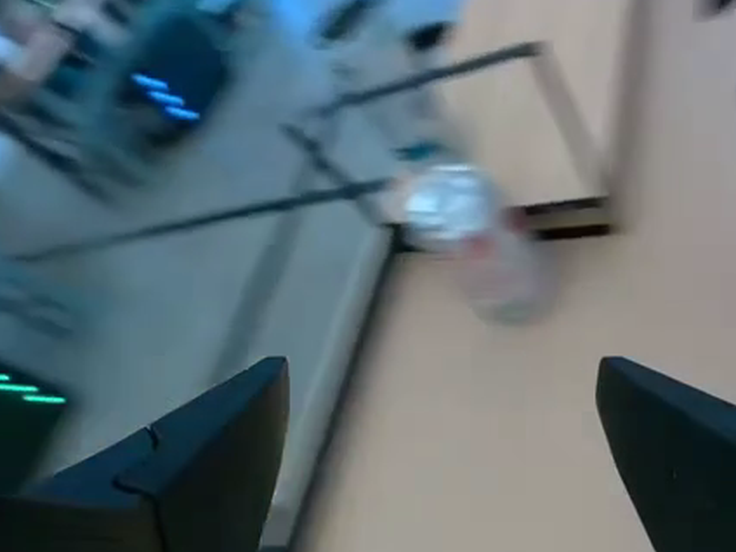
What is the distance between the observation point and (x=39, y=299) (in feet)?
8.807

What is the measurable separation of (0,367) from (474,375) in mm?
2406

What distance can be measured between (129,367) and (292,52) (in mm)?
2025

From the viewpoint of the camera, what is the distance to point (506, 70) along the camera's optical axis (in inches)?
23.25

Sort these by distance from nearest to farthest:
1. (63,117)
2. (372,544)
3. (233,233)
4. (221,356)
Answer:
(372,544) → (221,356) → (233,233) → (63,117)

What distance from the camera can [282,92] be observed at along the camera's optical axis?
304.0 centimetres

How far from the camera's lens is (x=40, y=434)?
2.298 meters

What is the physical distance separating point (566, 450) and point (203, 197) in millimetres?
2632

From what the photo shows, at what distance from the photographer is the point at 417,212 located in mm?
414

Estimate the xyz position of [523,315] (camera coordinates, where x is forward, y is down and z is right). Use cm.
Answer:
(45.4, 3.2, 12.7)

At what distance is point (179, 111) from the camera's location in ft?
10.864

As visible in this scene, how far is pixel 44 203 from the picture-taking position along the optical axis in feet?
11.158

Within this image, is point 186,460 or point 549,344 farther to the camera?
point 549,344

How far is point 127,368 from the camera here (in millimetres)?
2215

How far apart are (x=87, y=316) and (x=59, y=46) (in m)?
1.418

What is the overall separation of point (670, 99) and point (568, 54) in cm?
10.7

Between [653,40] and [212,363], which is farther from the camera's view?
[212,363]

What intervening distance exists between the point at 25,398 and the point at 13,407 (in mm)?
51

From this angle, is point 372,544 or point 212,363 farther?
point 212,363

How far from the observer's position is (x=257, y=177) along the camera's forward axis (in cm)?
261.9

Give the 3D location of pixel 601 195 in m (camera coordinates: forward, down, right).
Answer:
(0.432, -0.063, 0.183)

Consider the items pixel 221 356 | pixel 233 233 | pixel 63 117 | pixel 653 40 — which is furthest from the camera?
pixel 63 117

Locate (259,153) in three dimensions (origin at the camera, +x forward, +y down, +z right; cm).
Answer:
(276.3, -59.3, -52.3)
